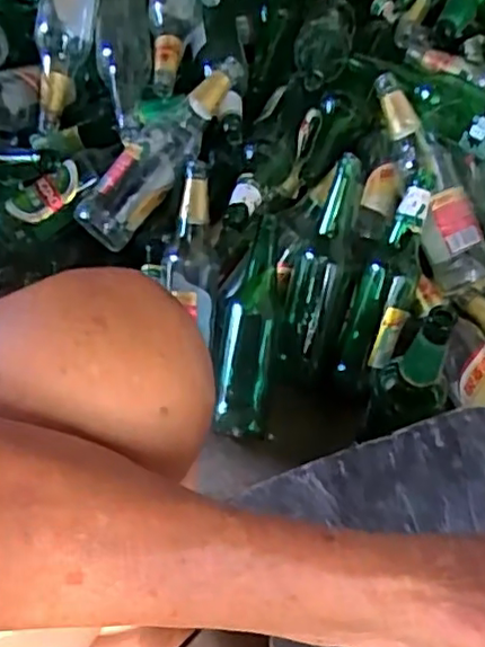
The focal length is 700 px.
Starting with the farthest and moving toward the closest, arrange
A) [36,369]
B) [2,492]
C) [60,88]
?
[60,88] → [36,369] → [2,492]

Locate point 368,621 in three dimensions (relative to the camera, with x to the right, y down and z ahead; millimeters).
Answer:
(45, 105, 236)

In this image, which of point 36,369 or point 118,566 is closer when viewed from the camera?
point 118,566

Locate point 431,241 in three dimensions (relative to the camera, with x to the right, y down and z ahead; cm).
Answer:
(23.3, -9.8, 88.2)

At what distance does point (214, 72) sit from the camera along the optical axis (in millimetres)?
884

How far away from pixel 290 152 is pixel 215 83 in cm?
12.2

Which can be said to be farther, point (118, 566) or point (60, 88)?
point (60, 88)

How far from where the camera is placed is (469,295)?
0.88 meters

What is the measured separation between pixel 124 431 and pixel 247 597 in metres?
0.08

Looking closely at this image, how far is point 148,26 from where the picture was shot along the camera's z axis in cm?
99.7

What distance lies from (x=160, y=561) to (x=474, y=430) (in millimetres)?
450

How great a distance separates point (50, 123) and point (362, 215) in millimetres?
420

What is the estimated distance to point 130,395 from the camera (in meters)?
0.27

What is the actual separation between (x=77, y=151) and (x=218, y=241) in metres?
0.21

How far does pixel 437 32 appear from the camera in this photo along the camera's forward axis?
91.2 cm

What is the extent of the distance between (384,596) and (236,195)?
0.65 meters

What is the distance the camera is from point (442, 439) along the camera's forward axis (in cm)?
61.1

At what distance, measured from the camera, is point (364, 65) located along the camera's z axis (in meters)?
0.95

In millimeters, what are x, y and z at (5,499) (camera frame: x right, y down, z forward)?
(-76, 57, 217)

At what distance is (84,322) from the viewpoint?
27.8cm

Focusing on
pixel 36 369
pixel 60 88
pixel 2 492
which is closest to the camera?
pixel 2 492

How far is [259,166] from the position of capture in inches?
34.35
